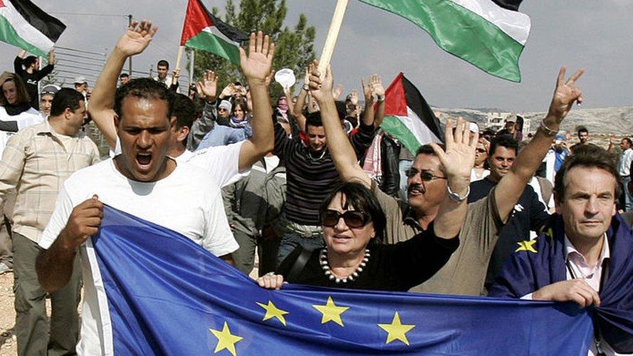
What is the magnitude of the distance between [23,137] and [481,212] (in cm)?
374

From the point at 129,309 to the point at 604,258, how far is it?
2053 mm

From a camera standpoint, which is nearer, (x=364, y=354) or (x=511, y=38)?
(x=364, y=354)

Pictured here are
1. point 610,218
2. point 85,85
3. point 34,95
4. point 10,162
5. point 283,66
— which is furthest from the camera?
point 283,66

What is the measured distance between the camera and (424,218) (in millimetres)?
4225

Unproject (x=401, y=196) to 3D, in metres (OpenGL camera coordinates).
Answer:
(1.04, -0.22, -9.74)

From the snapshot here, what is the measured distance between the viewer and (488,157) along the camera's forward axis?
6187 mm

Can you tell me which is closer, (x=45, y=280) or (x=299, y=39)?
(x=45, y=280)

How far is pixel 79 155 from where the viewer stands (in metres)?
6.18

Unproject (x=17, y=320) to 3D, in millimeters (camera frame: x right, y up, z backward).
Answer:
(-2173, -1032, -5836)

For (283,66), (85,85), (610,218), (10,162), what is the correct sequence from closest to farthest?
(610,218)
(10,162)
(85,85)
(283,66)

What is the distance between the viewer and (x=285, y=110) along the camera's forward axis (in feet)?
33.2

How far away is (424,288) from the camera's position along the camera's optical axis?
3800mm

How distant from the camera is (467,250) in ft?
12.3

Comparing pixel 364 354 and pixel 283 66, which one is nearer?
pixel 364 354

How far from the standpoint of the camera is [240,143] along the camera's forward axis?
4.37 meters

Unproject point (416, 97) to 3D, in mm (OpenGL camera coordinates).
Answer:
(1031, 830, -8230)

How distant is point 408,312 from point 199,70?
3138 cm

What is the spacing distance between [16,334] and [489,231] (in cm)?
374

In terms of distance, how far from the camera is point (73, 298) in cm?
615

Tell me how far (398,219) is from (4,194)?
3.15 m

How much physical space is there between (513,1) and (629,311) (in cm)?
415

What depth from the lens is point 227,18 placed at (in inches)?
1488
